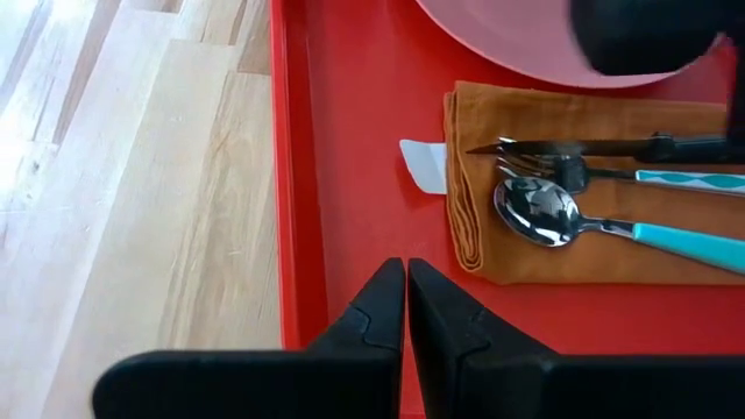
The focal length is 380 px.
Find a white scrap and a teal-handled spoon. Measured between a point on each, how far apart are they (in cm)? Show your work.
White scrap: pixel (421, 163), depth: about 23.6 cm
Teal-handled spoon: pixel (676, 239), depth: about 21.8 cm
Difference in the image plane: about 15.4 cm
Depth difference = 23.6 - 21.8 = 1.8 cm
Total distance = sqrt(difference in the image plane^2 + depth difference^2) = sqrt(15.4^2 + 1.8^2) = 15.5 cm
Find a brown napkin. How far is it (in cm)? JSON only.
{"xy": [472, 221], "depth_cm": 21.4}
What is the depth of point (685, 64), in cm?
14.2
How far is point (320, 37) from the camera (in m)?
0.270
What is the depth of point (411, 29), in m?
0.274
